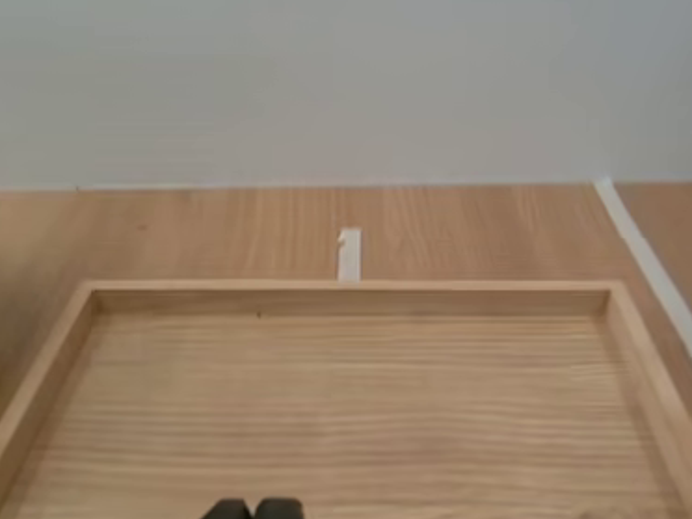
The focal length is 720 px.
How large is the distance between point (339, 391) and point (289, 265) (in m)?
0.12

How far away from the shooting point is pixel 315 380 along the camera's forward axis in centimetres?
31.0

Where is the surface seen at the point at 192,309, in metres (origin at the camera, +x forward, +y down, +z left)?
(0.351, 0.025, 0.075)

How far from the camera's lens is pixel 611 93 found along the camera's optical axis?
45.2 centimetres

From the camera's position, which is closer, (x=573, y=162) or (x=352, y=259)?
(x=352, y=259)

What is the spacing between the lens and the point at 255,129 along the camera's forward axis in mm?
469

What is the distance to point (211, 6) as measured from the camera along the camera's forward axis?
16.94 inches

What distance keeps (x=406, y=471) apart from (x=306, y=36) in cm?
27.7

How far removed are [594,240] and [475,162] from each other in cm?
9.8

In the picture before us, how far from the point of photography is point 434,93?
1.493ft

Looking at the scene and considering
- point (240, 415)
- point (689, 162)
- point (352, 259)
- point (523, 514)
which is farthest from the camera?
point (689, 162)

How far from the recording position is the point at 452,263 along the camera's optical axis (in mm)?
403

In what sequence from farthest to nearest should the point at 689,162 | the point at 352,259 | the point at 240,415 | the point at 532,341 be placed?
the point at 689,162
the point at 352,259
the point at 532,341
the point at 240,415

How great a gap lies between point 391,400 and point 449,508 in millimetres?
59

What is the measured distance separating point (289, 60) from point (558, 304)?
0.22 metres

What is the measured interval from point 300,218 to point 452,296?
5.56 inches

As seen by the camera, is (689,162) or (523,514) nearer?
(523,514)

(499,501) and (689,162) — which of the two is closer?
(499,501)

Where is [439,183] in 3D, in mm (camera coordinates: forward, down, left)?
(485, -49, -62)

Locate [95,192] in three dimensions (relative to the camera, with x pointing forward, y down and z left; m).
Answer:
(0.490, -0.044, 0.168)

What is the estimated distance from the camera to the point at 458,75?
1.472ft

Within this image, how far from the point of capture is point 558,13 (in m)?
0.43

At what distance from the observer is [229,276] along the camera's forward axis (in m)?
0.40
